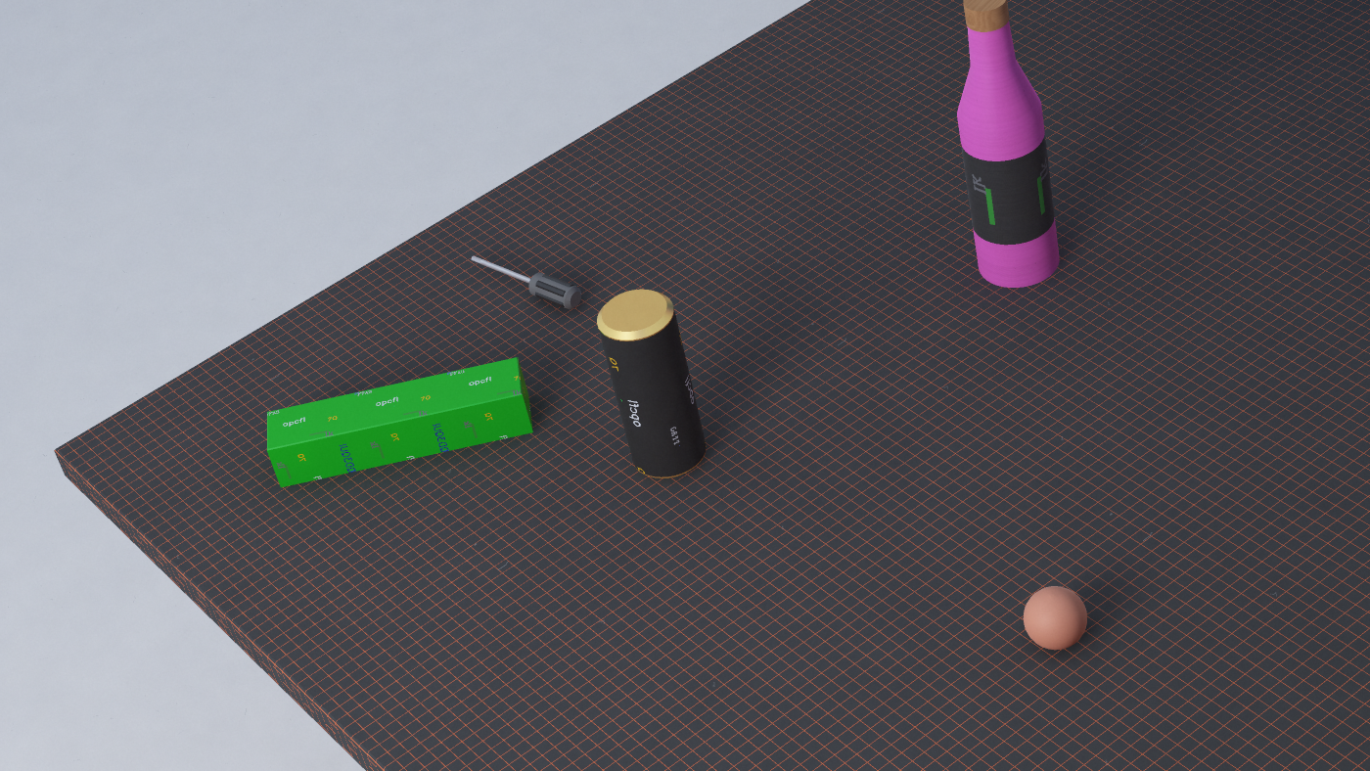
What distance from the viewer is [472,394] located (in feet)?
6.41

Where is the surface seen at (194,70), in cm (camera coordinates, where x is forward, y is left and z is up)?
(372.3, 67.1, 43.0)

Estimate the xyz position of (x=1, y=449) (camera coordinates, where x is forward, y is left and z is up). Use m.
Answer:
(3.156, 0.792, -0.074)

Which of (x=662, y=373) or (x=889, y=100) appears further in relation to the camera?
(x=889, y=100)

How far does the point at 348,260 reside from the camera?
3.32 meters

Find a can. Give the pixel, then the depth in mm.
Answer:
[652,383], 1844 mm

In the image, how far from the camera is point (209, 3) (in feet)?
12.65

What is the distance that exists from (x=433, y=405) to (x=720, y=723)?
36.8 centimetres

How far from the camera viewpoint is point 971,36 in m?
1.88

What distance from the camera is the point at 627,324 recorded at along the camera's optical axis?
5.994 feet

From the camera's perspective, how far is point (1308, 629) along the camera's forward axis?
1.69m

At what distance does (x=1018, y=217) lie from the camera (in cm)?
195.5

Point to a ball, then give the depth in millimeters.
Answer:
[1055, 617], 1689 millimeters

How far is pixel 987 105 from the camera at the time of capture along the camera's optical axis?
190.3 centimetres

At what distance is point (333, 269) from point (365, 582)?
1.47 m

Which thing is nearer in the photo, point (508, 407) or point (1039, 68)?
point (508, 407)

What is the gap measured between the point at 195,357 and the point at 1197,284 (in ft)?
5.18

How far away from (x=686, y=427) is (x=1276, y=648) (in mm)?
435

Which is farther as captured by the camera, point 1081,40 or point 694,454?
point 1081,40
